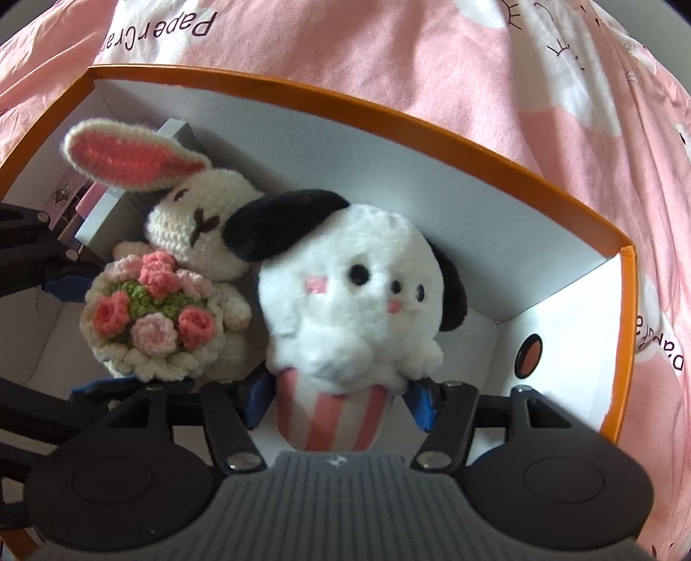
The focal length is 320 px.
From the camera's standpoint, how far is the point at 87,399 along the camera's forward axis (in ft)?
0.265

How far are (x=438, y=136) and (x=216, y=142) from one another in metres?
0.113

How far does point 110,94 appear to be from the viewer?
5.44 inches

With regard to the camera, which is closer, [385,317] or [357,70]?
[385,317]

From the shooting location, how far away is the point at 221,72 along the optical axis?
0.104 meters

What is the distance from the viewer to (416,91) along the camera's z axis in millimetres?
189

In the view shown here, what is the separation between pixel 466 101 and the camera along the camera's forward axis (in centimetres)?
17.6

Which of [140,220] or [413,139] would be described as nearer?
[413,139]

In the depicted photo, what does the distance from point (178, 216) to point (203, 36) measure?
0.169 metres

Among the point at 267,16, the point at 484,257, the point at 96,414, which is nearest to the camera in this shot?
the point at 96,414

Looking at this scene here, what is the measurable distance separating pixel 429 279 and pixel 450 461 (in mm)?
72

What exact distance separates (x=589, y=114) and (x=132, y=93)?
0.338m

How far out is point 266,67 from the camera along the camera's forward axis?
18.2 centimetres

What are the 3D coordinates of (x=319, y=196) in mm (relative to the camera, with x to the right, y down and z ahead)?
(-8, -34, 113)

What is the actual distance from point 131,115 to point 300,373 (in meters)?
0.190

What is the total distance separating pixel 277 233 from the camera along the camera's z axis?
0.350ft

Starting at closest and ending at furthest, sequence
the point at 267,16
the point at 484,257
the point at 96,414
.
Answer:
the point at 96,414, the point at 484,257, the point at 267,16

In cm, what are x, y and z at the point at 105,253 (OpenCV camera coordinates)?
(-11.6, -1.8, 12.7)

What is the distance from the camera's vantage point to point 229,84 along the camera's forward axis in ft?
0.357

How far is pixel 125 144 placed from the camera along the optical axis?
0.100m

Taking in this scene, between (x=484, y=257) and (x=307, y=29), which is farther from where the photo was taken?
(x=307, y=29)

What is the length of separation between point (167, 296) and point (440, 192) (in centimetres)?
11.5

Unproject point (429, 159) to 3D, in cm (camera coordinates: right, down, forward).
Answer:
(3.1, -4.6, 10.6)
